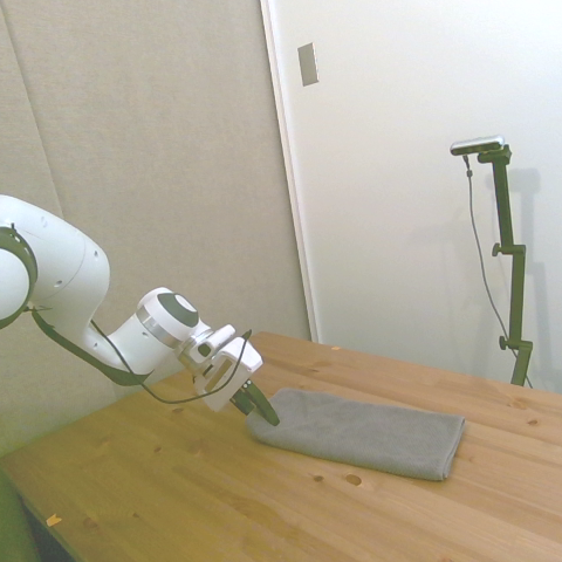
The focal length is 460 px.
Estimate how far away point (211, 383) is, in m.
0.920
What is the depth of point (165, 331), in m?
0.791
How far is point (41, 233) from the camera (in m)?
0.547
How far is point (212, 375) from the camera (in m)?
0.906
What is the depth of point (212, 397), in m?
0.934
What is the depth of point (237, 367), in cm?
85.1
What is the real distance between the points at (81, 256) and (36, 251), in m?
0.058
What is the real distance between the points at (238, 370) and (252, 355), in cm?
4.0
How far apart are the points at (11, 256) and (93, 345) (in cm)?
29.1
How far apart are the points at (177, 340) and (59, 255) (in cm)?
28.7
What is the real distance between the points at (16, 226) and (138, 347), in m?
0.314
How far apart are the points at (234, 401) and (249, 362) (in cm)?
12.5
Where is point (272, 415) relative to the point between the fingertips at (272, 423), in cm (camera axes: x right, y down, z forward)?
0.2, -2.0, -1.5
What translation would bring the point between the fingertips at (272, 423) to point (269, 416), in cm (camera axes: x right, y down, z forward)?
-0.2, -1.9, -1.9
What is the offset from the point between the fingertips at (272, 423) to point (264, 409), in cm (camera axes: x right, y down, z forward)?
-1.3, -3.3, -2.1
